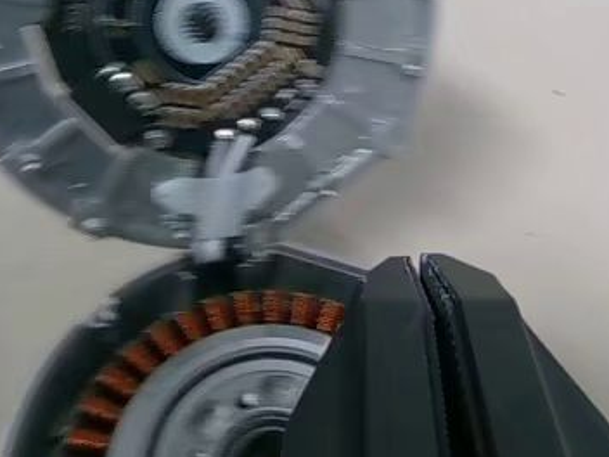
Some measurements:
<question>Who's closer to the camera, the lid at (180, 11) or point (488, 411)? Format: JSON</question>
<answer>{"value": "point (488, 411)"}</answer>
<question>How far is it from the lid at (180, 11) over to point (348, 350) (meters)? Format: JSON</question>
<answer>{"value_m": 0.080}</answer>
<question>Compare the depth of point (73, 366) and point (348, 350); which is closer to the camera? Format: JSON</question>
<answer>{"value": "point (348, 350)"}</answer>
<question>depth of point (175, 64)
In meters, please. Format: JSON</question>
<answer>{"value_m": 0.130}</answer>
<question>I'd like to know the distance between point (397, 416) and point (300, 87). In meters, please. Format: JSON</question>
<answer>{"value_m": 0.086}</answer>
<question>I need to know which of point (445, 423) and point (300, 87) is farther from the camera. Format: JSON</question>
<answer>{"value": "point (300, 87)"}</answer>
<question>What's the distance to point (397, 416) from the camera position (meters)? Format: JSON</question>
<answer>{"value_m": 0.063}</answer>
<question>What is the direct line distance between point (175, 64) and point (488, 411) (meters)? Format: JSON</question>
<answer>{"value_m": 0.092}</answer>
